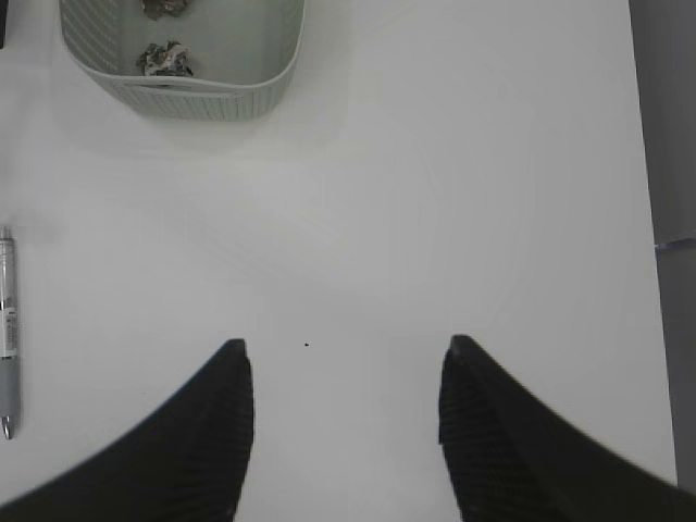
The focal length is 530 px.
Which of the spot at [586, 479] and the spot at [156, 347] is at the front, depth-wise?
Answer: The spot at [586, 479] is closer.
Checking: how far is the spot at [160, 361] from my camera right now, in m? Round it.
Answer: Around 0.40m.
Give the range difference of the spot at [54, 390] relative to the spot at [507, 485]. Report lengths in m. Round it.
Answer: Just about 0.31m.
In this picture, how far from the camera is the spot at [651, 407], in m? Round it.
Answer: The spot at [651, 407] sits about 0.44m away.
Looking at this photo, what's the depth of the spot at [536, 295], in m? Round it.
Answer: Depth: 0.44m.
